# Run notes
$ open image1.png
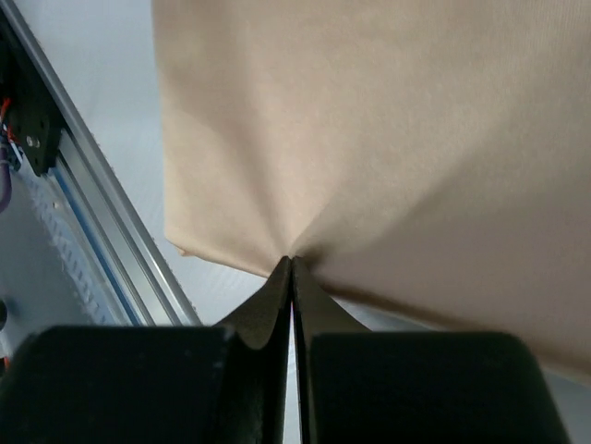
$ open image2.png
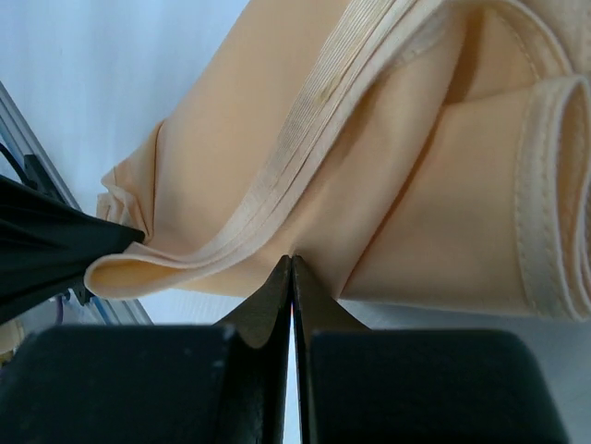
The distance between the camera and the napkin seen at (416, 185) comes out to 11.2cm.
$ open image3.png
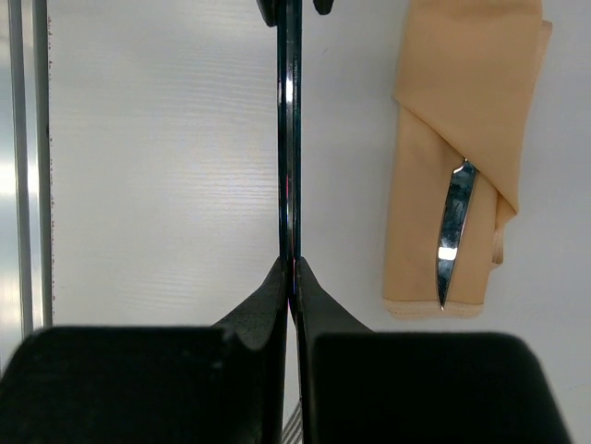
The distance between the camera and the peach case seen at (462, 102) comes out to 26.4cm.
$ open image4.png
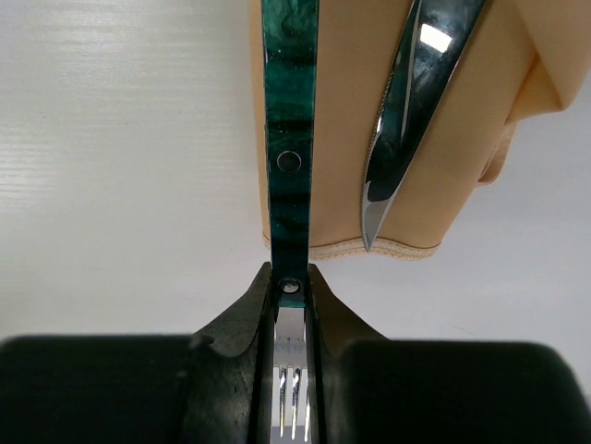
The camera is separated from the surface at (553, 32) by 9.1cm.
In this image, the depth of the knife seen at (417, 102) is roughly 11.5cm.
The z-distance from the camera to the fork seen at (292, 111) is 8.3cm.
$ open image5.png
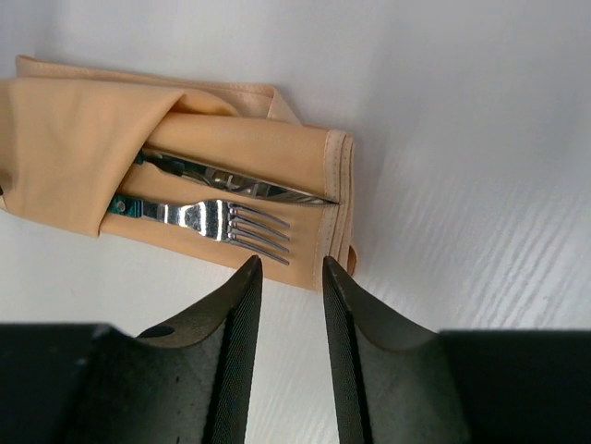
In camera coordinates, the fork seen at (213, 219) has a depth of 19.5cm.
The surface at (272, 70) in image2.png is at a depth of 14.4cm.
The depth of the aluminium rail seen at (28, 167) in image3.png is 29.5cm.
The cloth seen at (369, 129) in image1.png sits 12.2cm from the camera.
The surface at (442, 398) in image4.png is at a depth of 3.0cm.
